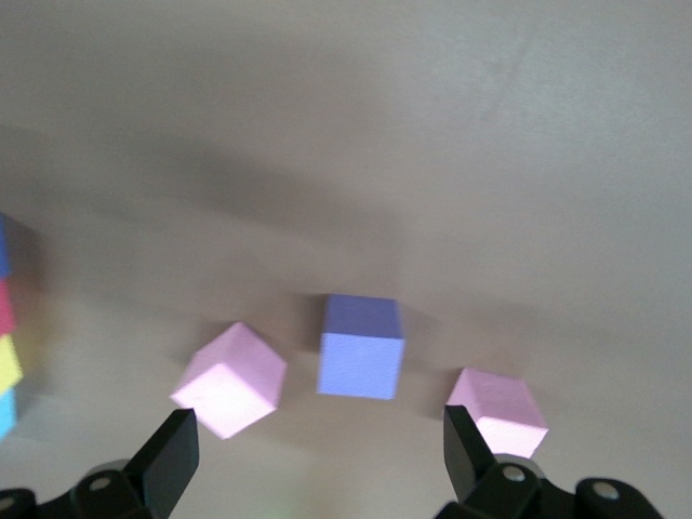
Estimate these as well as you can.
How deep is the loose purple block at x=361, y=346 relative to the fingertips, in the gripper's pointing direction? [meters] 0.155
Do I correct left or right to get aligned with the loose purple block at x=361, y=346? right
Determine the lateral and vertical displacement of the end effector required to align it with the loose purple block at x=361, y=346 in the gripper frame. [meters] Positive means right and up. 0.022, -0.024
